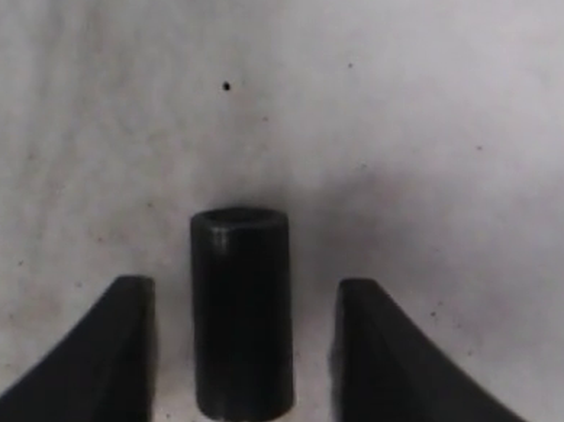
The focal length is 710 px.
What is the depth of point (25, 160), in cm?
13.5
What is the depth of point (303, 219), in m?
0.137
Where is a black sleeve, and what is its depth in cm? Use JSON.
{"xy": [241, 312], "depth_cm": 12.3}
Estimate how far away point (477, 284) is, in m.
0.139
